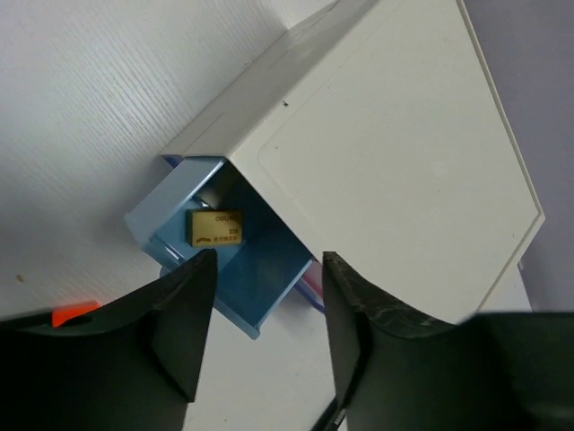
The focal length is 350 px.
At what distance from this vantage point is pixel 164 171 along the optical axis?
293mm

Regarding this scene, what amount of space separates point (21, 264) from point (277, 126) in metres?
0.222

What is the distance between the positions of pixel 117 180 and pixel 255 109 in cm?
15.7

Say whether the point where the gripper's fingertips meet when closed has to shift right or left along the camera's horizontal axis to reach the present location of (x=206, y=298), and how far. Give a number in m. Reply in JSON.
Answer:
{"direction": "left", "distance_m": 0.021}

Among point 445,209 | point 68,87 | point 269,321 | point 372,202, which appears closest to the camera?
point 372,202

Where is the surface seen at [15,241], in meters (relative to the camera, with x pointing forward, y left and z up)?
(0.250, 0.190, -0.016)

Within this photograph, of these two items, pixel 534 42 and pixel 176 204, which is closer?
pixel 176 204

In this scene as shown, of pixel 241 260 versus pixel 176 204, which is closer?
pixel 176 204

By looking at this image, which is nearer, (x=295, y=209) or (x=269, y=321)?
(x=295, y=209)

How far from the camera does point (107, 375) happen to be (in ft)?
0.190

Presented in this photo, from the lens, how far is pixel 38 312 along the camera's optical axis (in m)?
0.263

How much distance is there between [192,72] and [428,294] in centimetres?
25.1

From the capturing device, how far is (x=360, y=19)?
0.178m

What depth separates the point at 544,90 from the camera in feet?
1.355

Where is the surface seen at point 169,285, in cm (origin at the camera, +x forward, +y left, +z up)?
(10.2, 3.2, -1.9)

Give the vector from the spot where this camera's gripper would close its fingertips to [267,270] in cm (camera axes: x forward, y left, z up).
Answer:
(5.6, 0.2, -1.3)

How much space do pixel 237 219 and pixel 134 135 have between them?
0.404 feet

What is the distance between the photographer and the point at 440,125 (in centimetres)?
21.5

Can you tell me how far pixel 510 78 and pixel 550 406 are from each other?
0.519 meters

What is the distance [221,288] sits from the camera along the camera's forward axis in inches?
8.52

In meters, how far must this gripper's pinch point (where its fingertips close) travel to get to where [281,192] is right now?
0.035

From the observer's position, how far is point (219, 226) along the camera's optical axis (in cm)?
21.8

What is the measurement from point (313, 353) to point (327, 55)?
0.331 m

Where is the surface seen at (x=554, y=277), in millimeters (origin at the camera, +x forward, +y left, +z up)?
(599, -472, -100)

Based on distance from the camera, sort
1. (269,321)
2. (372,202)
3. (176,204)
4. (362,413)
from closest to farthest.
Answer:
1. (362,413)
2. (176,204)
3. (372,202)
4. (269,321)

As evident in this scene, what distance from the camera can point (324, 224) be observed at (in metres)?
0.183

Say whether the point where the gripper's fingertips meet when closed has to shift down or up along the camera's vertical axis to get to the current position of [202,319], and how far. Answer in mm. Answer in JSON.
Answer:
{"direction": "down", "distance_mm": 18}
